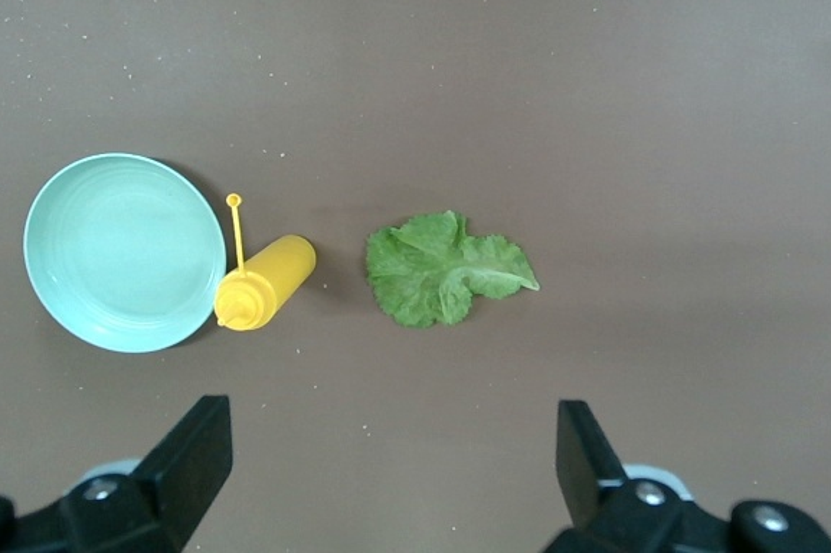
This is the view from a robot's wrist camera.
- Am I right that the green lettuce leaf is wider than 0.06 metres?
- Yep.
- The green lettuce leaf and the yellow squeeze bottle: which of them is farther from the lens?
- The green lettuce leaf.
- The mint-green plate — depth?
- 0.555 metres.
